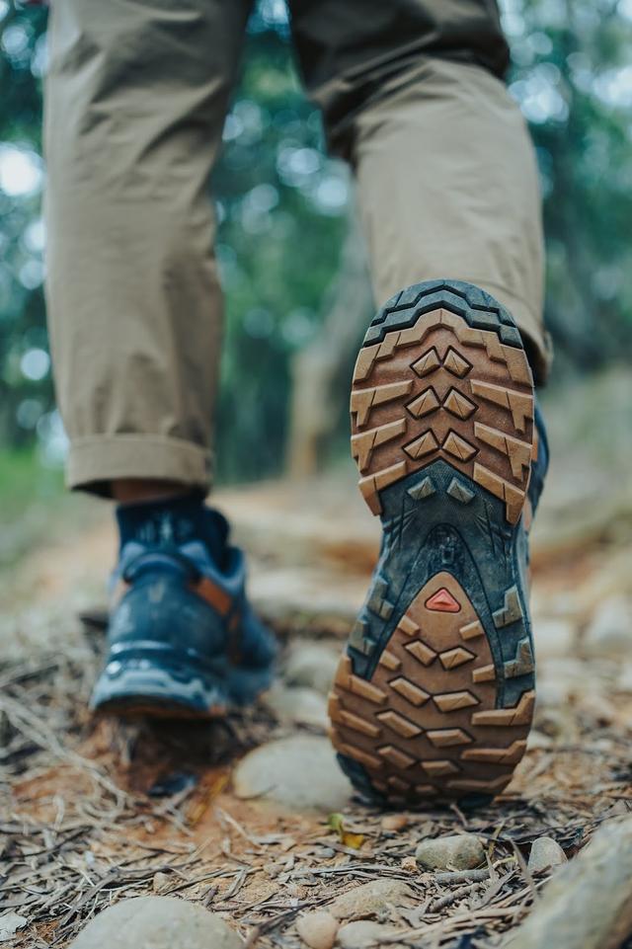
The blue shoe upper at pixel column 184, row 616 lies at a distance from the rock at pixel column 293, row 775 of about 13 cm.
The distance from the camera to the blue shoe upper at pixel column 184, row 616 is 86 cm.
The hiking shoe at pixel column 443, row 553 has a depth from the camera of 73 cm.
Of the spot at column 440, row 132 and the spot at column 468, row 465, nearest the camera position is the spot at column 468, row 465.
